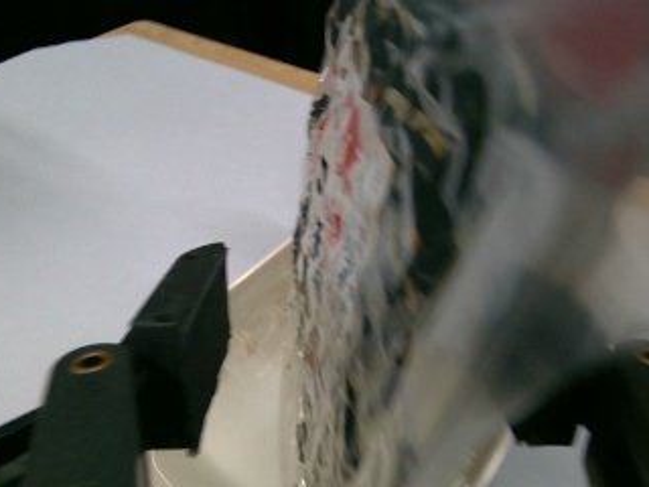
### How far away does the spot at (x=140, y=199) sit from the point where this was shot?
0.359 m

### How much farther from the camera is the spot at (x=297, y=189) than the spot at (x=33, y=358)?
0.104 m

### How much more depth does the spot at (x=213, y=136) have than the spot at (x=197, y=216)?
0.079 m

